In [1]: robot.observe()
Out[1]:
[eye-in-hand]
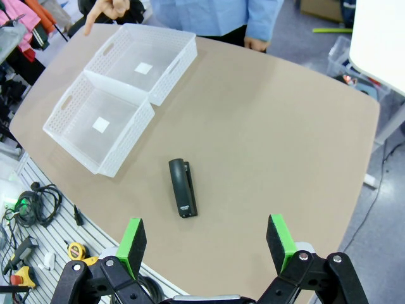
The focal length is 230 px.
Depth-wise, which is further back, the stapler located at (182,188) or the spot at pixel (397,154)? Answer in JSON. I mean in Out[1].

{"estimate": "spot at pixel (397,154)"}

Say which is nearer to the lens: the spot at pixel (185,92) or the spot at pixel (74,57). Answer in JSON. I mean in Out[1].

{"estimate": "spot at pixel (185,92)"}

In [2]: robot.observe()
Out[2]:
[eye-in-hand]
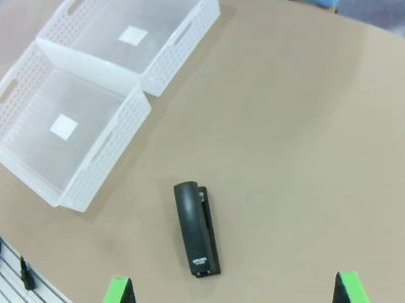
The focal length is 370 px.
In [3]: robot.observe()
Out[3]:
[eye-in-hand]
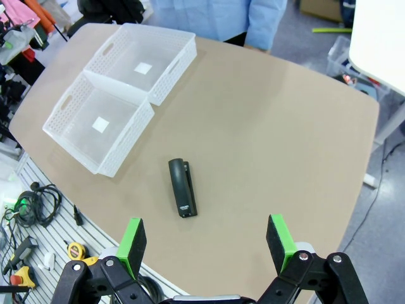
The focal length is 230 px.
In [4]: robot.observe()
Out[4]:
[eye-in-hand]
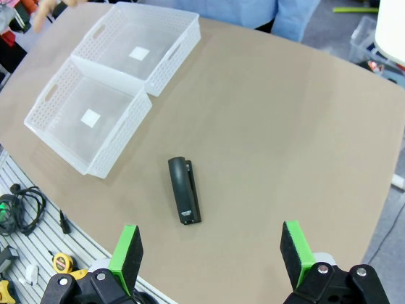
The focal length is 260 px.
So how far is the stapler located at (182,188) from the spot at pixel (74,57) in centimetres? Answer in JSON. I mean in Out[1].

{"estimate_cm": 74.0}

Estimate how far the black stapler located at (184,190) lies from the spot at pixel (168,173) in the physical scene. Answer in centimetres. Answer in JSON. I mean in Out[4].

{"estimate_cm": 7.8}

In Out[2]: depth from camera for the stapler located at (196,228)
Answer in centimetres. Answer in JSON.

{"estimate_cm": 43.6}

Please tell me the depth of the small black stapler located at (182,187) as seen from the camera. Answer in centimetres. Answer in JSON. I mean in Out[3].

{"estimate_cm": 44.0}

